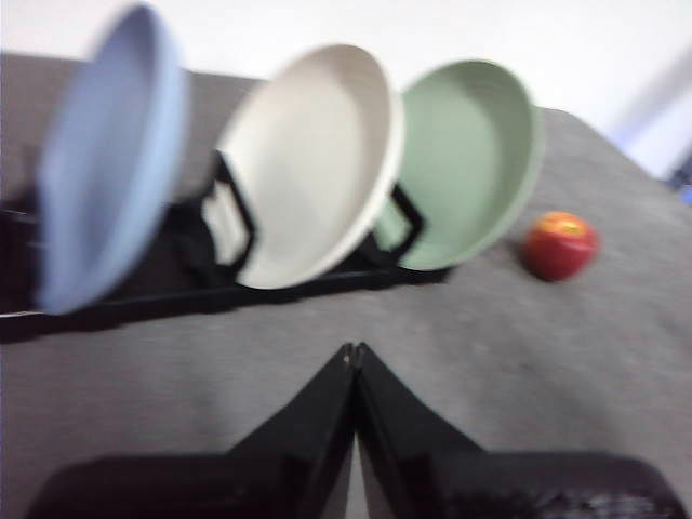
Suppose you drive the end effector forward by 3.6 in. Would you still come up short of the rack at pixel column 163, row 297? True or false?
=> True
Is the yellow plate at pixel column 315, row 162 positioned less than 25 in from the arm's fingertips? True or false?
=> True
Would a move to the left bring the gripper in line with the rack at pixel column 163, row 297? True or false?
=> True
